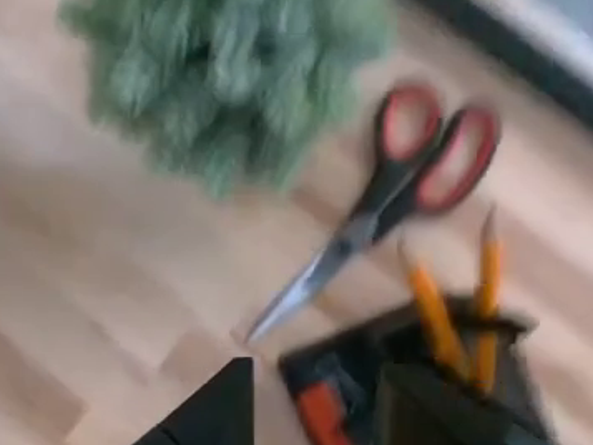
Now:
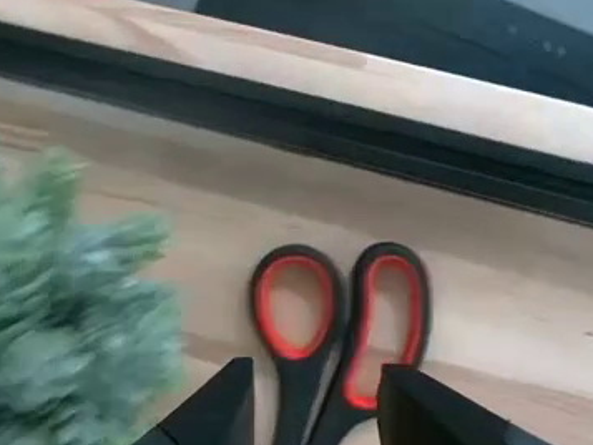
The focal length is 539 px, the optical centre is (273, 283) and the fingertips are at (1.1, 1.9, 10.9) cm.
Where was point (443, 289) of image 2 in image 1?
[502, 146]
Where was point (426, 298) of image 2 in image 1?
[492, 151]
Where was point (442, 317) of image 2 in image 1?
[496, 166]
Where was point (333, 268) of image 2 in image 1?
[440, 107]
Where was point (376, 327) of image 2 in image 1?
[451, 157]
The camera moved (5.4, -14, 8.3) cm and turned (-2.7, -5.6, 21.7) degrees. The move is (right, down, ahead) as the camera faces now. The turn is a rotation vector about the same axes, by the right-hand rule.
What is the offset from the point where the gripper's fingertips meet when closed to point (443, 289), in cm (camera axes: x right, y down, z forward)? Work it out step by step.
In image 1: (502, 146)
Lens distortion: small
Without the rotation = (502, 146) rotated by (2.7, 5.6, -21.7) degrees = (493, 22)
Disparity in y = 22 - 289 = -267 px
Pixels from centre = 22 - 283 = -261 px
Depth = (focal length * move down - pixels from centre * move ahead) / disparity = (539 * (-14) - (-261) * 8.3) / (-267) = (-7546 - (-2166.3)) / (-267) = -5379.7 / (-267) = 20.1 cm
Right of the camera = (x - centre x) * depth / focal length = (443 - 273) * 20.1 / 539 = 6.3 cm
Down from the camera = (y - centre y) * depth / focal length = (289 - 283) * 20.1 / 539 = 0.2 cm
From the fingertips = (right, down, depth) - fingertips = (6.3, 0.2, 20.1) - (1.1, 1.9, 10.9) = (5.2, -1.7, 9.2) cm
Between the fingers? no
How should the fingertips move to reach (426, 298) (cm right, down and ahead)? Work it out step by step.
In image 1: (492, 151)
Lens distortion: small
Without the rotation = (492, 151) rotated by (2.7, 5.6, -21.7) degrees = (485, 32)
Disparity in y = 32 - 298 = -266 px
Pixels from centre = 32 - 283 = -251 px
Depth = (focal length * move down - pixels from centre * move ahead) / disparity = (539 * (-14) - (-251) * 8.3) / (-266) = (-7546 - (-2083.3)) / (-266) = -5462.7 / (-266) = 20.5 cm
Right of the camera = (x - centre x) * depth / focal length = (426 - 273) * 20.5 / 539 = 5.8 cm
Down from the camera = (y - centre y) * depth / focal length = (298 - 283) * 20.5 / 539 = 0.6 cm
From the fingertips = (right, down, depth) - fingertips = (5.8, 0.6, 20.5) - (1.1, 1.9, 10.9) = (4.7, -1.3, 9.6) cm
Between the fingers? no
